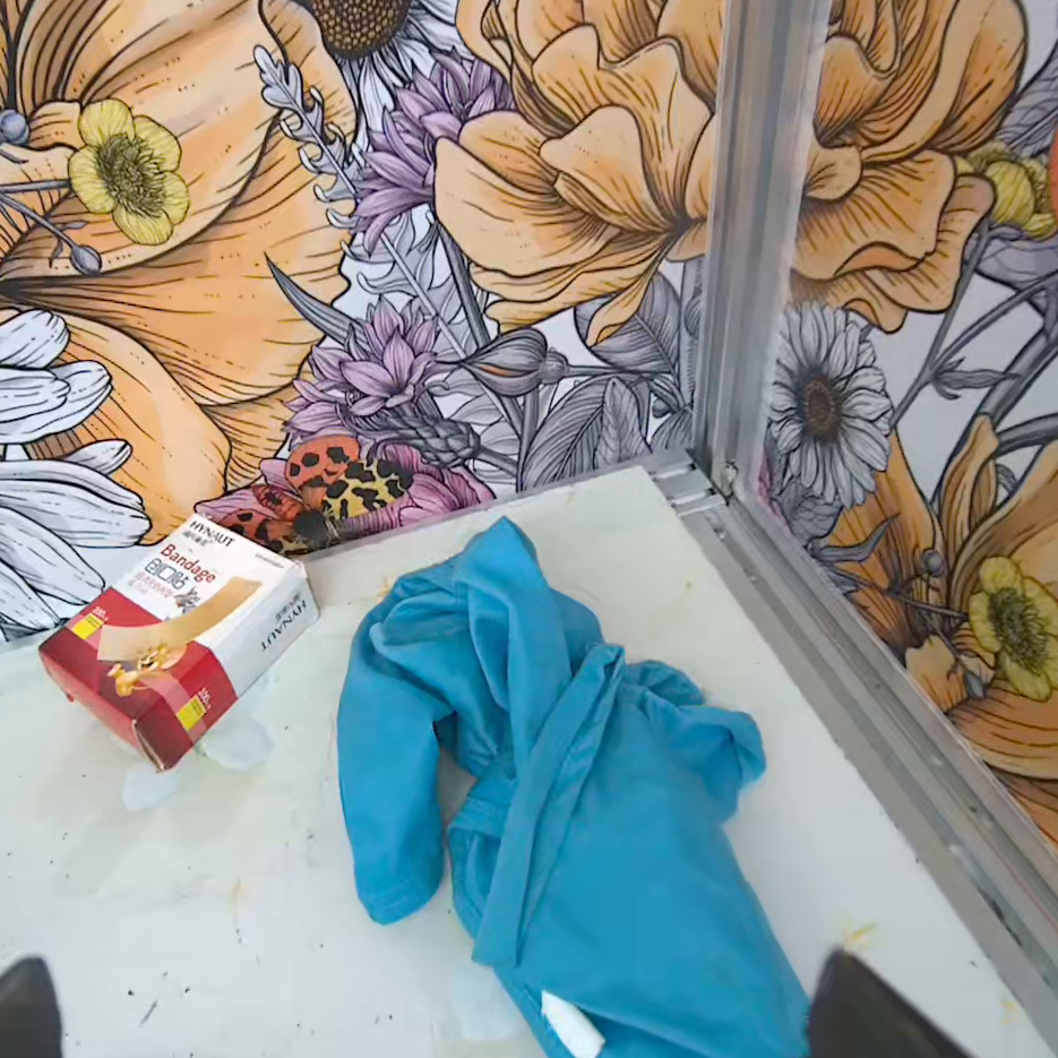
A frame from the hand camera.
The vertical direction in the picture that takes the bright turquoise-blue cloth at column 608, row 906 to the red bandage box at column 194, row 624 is up.
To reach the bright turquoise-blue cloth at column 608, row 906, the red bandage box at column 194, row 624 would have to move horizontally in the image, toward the right.
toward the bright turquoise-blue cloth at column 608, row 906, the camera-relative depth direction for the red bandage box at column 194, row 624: closer
